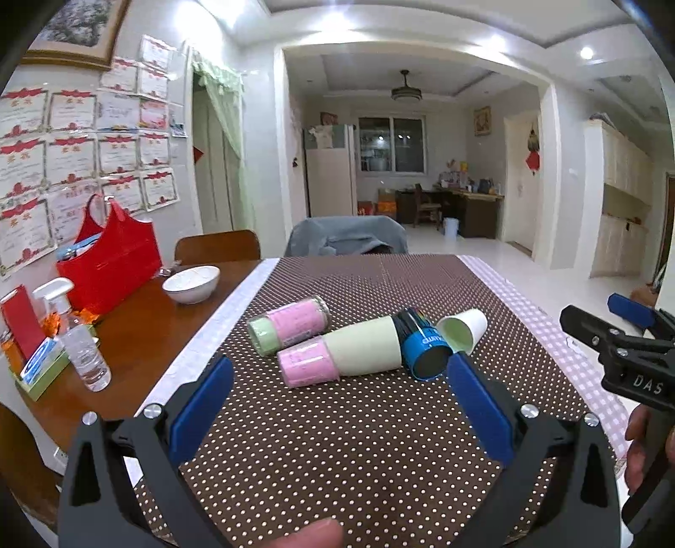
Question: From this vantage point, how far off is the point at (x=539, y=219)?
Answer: About 251 cm.

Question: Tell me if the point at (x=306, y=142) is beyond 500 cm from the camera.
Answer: No.

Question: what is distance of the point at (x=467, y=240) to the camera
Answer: About 357 cm.

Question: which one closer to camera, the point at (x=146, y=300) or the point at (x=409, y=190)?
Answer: The point at (x=146, y=300).

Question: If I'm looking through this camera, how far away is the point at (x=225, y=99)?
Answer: About 155 cm.

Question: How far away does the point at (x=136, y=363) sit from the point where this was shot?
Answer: About 37 cm.

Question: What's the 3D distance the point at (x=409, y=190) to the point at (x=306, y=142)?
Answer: About 215 cm.

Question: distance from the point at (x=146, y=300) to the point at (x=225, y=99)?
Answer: About 182 cm.

